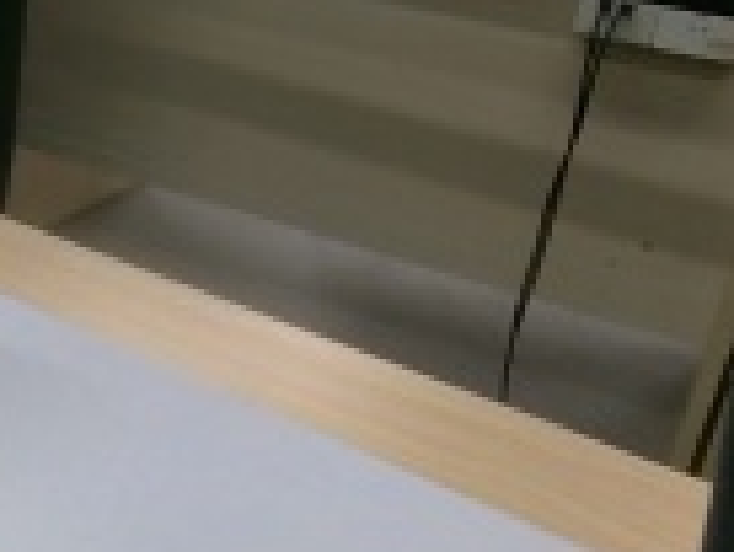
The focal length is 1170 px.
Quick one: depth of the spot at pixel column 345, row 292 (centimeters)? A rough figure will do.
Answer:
about 195 centimeters
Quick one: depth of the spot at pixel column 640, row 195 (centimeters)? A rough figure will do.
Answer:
about 148 centimeters
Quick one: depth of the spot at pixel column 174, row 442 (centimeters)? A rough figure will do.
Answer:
about 41 centimeters
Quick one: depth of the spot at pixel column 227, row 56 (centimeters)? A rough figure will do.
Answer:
about 162 centimeters
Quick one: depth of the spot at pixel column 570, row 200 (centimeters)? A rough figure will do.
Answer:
about 151 centimeters
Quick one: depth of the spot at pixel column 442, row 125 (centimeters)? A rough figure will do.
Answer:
about 153 centimeters
